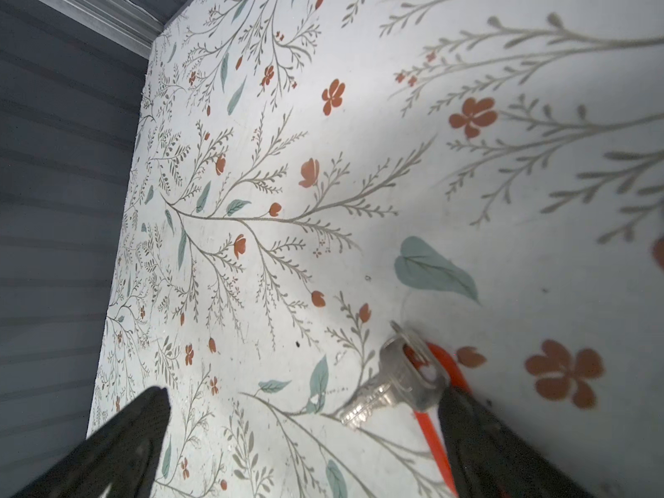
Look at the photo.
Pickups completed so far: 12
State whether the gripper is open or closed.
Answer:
Open
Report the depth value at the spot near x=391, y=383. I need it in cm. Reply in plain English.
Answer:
The spot near x=391, y=383 is at a depth of 11.5 cm.
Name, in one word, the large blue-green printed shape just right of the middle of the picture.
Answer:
Leaf
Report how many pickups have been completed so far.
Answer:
12 pickups
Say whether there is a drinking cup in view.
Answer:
No, there isn't.
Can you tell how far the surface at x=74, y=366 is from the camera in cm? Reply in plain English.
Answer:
Seen from the camera, the surface at x=74, y=366 lies at a depth of 44.0 cm.
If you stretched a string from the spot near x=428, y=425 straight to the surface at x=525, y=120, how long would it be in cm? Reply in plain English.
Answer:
The segment joining the spot near x=428, y=425 and the surface at x=525, y=120 has a length of 10.3 cm.
